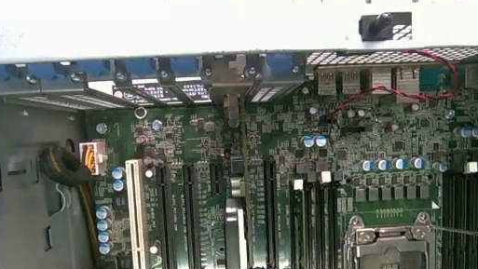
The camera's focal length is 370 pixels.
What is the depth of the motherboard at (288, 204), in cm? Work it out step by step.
Actual span ≈ 28.6 cm
Opposite edges: (96, 204), (457, 204)
Span in the image = 457 - 96 = 361 px
Depth = focal length × actual span / span in the image = 370 × 28.6 / 361 = 29.3 cm
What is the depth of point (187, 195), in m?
0.283
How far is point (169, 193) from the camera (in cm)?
28.2
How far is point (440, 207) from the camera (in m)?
0.295
